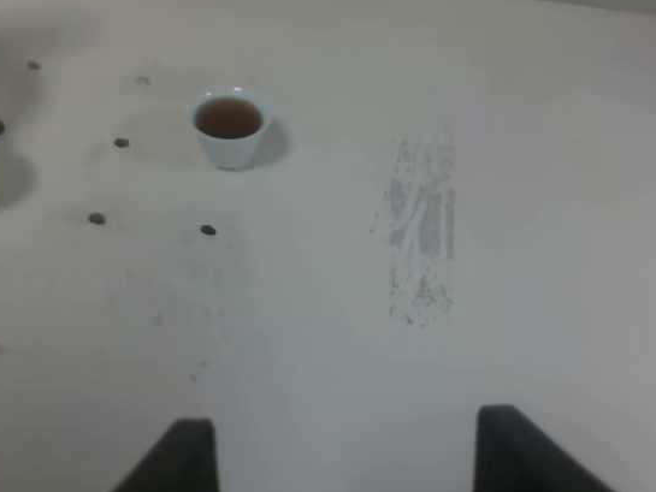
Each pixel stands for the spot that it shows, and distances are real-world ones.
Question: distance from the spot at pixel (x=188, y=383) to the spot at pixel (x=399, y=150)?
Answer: 22.6 cm.

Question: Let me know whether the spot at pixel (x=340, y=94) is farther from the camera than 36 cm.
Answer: Yes.

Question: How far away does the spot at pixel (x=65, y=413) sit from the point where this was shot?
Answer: 36.4 cm.

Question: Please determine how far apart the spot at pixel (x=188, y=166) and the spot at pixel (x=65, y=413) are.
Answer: 18.9 cm.

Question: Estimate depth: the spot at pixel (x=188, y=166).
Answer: 48.7 cm.

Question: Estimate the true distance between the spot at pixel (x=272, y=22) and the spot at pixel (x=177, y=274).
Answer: 27.2 cm.

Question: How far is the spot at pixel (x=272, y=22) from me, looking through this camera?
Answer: 60.4 cm.

